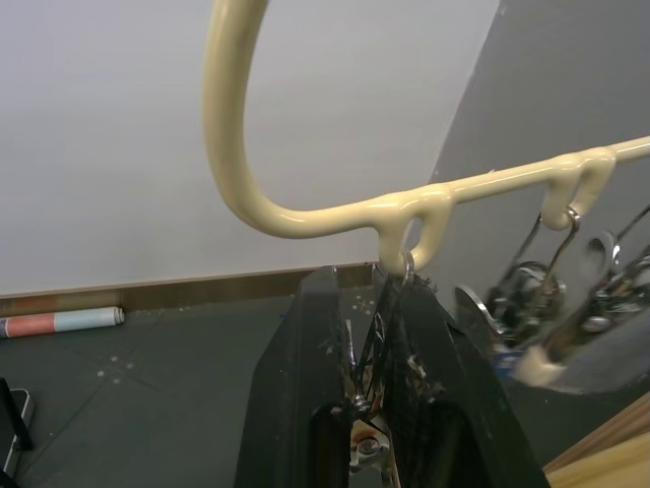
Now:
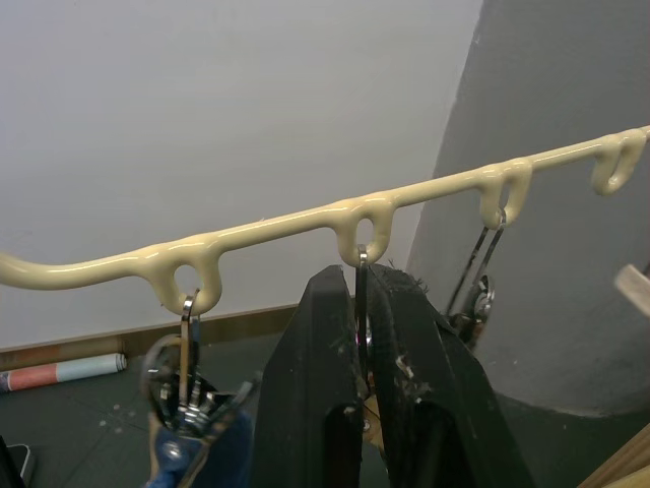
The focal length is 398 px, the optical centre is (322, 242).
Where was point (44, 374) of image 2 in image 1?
[41, 323]
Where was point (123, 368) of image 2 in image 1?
[121, 322]
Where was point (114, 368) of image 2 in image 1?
[112, 321]
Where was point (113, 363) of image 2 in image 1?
[111, 316]
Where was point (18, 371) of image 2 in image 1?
[16, 318]
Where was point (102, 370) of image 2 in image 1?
[100, 323]
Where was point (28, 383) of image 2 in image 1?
[26, 331]
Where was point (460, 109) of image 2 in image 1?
[477, 82]
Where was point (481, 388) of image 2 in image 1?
on the gripper
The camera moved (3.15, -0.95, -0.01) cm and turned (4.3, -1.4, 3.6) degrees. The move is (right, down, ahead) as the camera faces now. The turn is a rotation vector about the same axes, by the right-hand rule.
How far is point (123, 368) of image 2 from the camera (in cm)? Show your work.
Match in image 1: (121, 322)
Lens distortion: small
Corrected for the turn = (121, 322) rotated by (-4.3, 1.4, -3.6) degrees = (136, 365)
Parallax in x = 136 − 123 = 13 px
Pixels from centre = 136 − 322 = -186 px
Depth = (focal length × move right − pixels from centre × move ahead) ÷ parallax = (398 × 3.15 − (-186) × (-0.01)) ÷ 13 = (1253.7 − 1.86) ÷ 13 = 1251.84 ÷ 13 = 96.3 cm
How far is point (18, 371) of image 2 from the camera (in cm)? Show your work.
Match in image 1: (16, 318)
Lens distortion: small
Corrected for the turn = (16, 318) rotated by (-4.3, 1.4, -3.6) degrees = (32, 367)
Parallax in x = 32 − 18 = 14 px
Pixels from centre = 32 − 322 = -290 px
Depth = (focal length × move right − pixels from centre × move ahead) ÷ parallax = (398 × 3.15 − (-290) × (-0.01)) ÷ 14 = (1253.7 − 2.9) ÷ 14 = 1250.8 ÷ 14 = 89.3 cm
